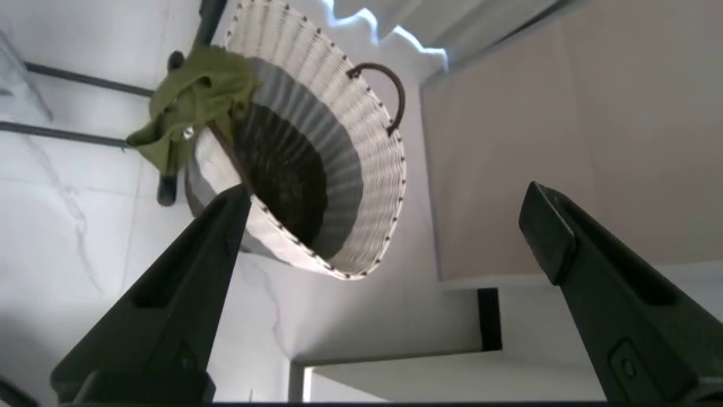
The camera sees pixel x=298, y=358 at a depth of 98.2 centimeters.
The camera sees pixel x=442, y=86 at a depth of 136.8 centimeters.
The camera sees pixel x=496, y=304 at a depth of 134.7 centimeters.
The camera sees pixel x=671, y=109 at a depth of 84.6 centimeters.
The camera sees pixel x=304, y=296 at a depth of 103.1 centimeters.
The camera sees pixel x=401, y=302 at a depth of 121.8 centimeters.
